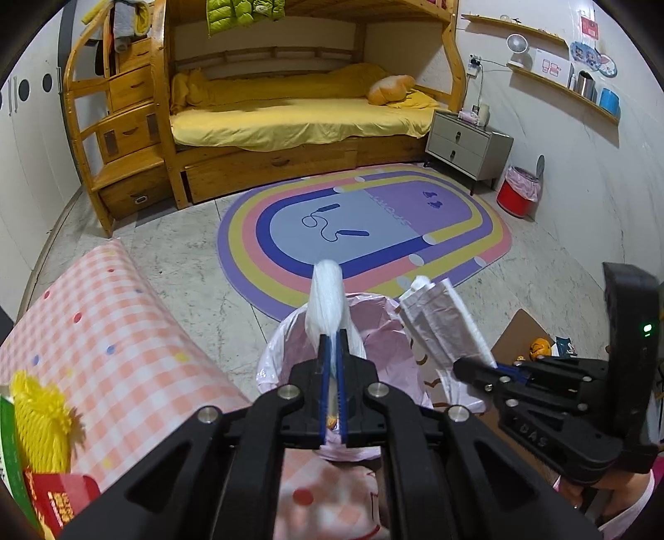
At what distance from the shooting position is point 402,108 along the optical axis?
4.881 ft

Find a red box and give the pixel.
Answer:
[62, 494]

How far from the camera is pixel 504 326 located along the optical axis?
731mm

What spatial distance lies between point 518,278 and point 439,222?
45.4 centimetres

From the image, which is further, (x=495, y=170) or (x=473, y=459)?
(x=495, y=170)

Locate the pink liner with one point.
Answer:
(394, 324)

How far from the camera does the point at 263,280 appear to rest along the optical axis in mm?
792

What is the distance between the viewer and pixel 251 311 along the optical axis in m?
0.710

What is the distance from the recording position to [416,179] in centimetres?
139.2

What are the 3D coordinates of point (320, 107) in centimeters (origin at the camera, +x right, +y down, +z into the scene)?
(-6.5, -104.1, 128.5)

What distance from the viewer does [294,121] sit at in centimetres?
103.1

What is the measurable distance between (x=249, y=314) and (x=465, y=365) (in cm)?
63.4

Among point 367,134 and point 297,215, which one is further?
point 367,134

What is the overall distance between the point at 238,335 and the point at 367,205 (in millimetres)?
799

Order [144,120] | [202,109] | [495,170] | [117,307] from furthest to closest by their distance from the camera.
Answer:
[495,170], [202,109], [144,120], [117,307]

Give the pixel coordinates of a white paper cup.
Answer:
(328, 297)

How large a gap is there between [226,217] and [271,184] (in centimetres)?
32.8

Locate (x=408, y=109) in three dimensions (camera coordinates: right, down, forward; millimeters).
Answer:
(556, -1224, 1474)

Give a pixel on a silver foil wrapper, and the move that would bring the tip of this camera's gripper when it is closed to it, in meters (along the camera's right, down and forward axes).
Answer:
(444, 322), offset (0.085, -0.004, 0.047)

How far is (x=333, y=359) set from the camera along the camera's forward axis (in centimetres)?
11.1

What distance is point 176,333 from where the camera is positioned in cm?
23.9
